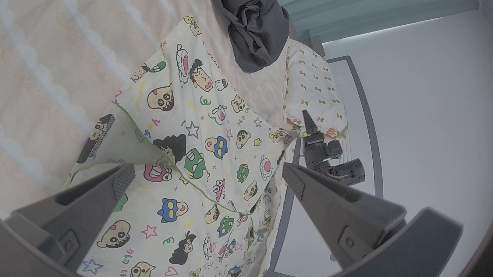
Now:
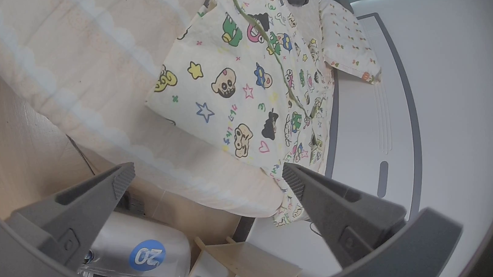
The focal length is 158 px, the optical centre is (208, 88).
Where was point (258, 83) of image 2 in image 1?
[163, 220]
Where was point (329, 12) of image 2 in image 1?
[297, 59]
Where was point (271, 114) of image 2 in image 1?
[185, 238]
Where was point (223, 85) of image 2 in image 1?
[112, 239]
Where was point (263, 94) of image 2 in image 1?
[171, 228]
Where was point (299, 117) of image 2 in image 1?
[231, 220]
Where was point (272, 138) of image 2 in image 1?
[183, 261]
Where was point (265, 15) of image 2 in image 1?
[181, 137]
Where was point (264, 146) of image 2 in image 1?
[172, 270]
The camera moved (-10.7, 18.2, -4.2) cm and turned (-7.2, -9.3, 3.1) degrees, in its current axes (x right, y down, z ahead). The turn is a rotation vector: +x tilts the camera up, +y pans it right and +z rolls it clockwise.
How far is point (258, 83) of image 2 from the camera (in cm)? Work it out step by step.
In image 1: (163, 220)
Lens distortion: too large to triangulate
Depth ≈ 25.7 cm
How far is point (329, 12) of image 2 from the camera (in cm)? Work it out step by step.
In image 1: (297, 59)
Lens distortion: too large to triangulate
Depth ≈ 81.1 cm
